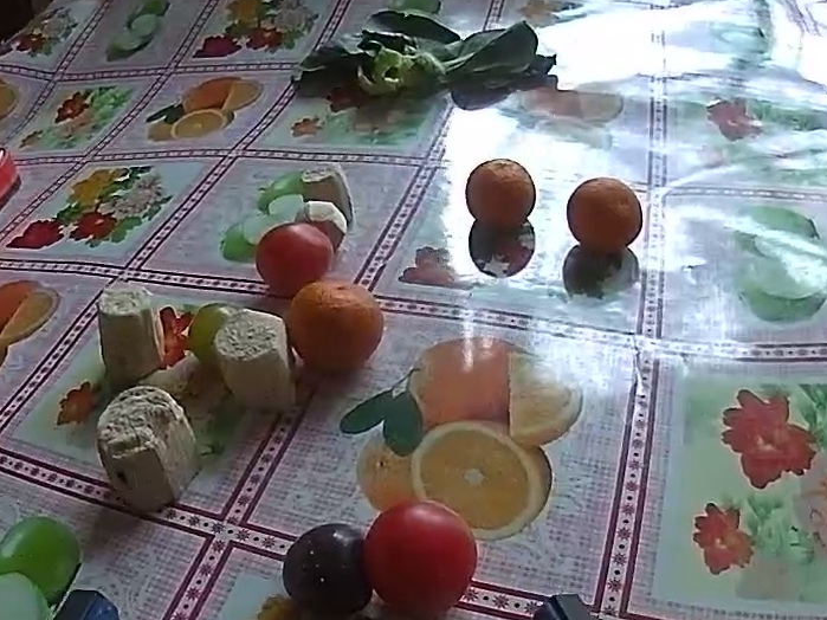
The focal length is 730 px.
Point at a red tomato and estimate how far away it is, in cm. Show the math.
Position in the image: (418, 550)
Endpoints: (401, 610), (437, 503)
Size in pixels = sqrt((437 - 401)**2 + (610 - 503)**2) = 113 px
Actual size ~ 3.1 cm
Depth = focal length * actual size / size in pixels = 730 * 3.1 / 113 = 20.0 cm
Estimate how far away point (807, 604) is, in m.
0.17
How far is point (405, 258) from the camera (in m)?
0.33
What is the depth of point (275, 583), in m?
0.22
